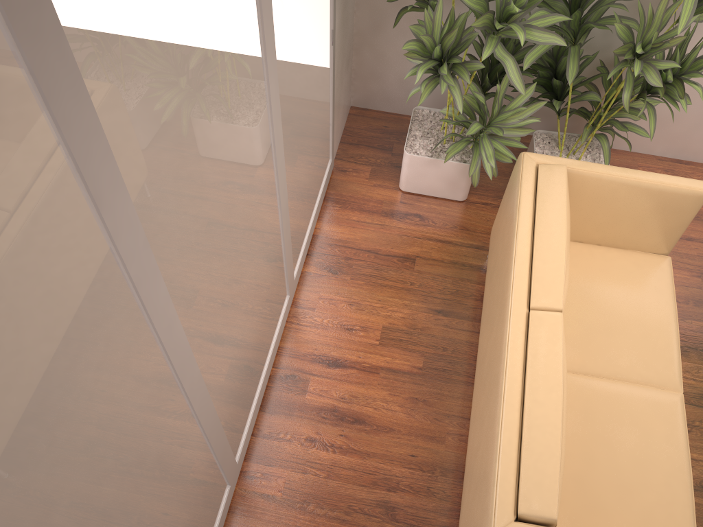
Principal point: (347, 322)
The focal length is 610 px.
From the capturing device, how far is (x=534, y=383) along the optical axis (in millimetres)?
2157

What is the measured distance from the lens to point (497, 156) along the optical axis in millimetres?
3422

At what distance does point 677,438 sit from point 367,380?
4.56 feet

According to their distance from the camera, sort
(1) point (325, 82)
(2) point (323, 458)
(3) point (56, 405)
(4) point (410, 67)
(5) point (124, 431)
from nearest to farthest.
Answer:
(3) point (56, 405) < (5) point (124, 431) < (2) point (323, 458) < (1) point (325, 82) < (4) point (410, 67)

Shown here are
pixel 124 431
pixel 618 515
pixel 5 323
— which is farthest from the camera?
pixel 618 515

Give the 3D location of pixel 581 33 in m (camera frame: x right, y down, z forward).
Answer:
(1.10, -1.36, 2.85)

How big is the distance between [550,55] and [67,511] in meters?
3.22

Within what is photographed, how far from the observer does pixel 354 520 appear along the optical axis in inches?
106

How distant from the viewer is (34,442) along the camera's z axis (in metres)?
1.07

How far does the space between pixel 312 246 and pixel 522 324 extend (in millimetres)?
1527

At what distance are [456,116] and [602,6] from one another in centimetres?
88

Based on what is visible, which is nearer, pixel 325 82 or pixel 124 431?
pixel 124 431

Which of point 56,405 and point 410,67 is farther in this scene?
point 410,67

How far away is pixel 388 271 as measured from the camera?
3.41 metres

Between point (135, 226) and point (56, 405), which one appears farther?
point (135, 226)

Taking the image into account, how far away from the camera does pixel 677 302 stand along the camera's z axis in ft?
11.0

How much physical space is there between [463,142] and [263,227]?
1.51 metres

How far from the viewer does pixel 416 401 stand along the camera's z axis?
9.86 ft

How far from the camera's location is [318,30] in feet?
8.75

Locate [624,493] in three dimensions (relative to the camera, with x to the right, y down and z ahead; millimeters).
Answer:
(1083, 667, 2368)

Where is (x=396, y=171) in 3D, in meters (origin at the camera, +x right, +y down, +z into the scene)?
(0.31, -0.95, 3.82)

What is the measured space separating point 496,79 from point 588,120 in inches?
33.8

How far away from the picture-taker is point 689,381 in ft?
10.2
